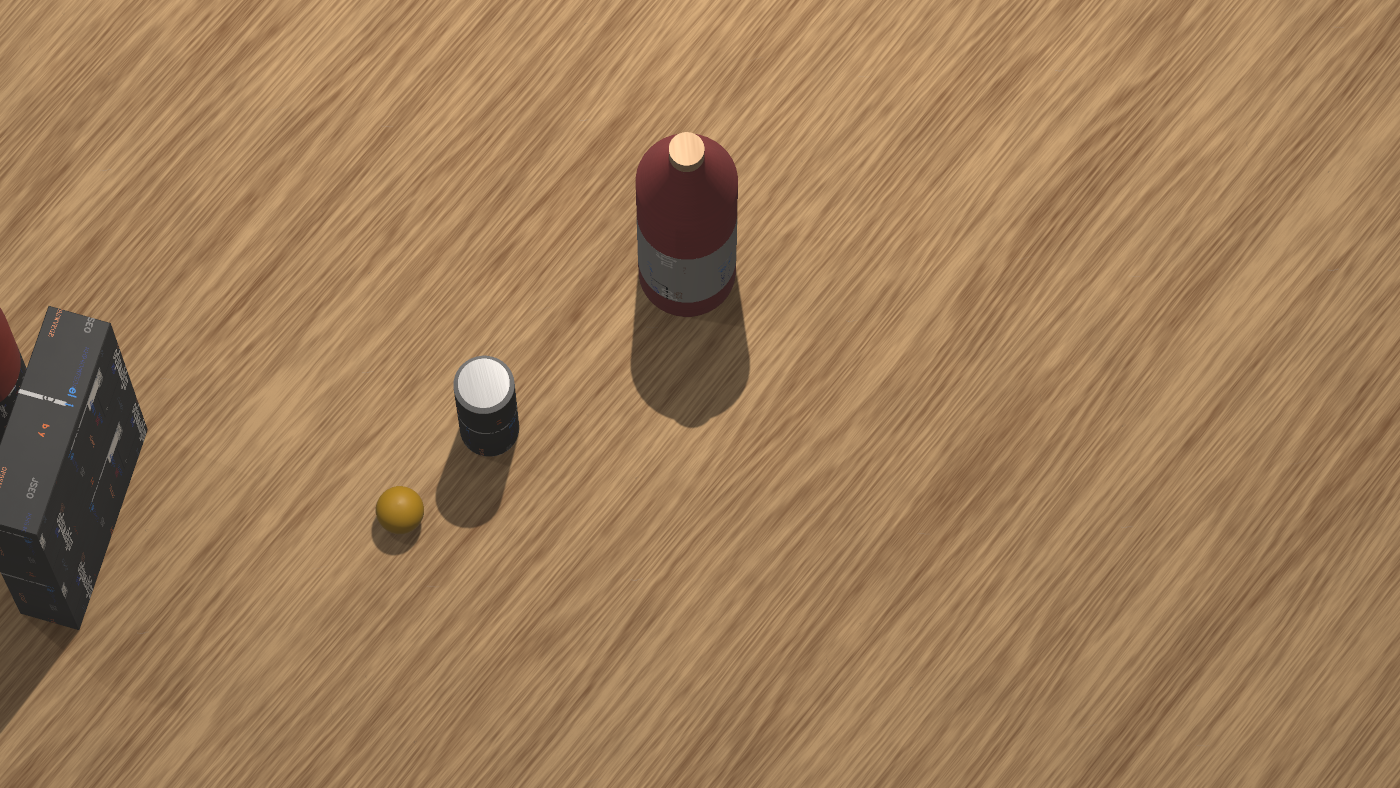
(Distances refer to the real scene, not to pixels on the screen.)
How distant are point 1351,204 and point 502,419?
803mm

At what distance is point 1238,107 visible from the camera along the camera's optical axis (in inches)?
179.35

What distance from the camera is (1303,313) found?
4495mm

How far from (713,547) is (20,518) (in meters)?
0.65

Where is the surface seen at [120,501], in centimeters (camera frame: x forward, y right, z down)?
(442.6, -51.2, 9.5)

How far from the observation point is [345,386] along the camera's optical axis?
4.47m

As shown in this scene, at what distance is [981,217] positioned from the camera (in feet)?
14.84

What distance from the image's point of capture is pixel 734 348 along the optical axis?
4.48 meters

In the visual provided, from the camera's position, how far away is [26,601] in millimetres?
4356

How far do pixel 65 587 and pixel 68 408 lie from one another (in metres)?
0.21

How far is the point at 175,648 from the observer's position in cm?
439.9

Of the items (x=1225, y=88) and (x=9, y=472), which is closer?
(x=9, y=472)

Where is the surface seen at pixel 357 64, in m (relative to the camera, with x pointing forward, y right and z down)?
(4.568, -0.312, -0.301)

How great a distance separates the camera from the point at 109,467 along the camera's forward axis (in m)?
4.34

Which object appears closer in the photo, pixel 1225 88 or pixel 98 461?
pixel 98 461

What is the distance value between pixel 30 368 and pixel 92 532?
0.23 m
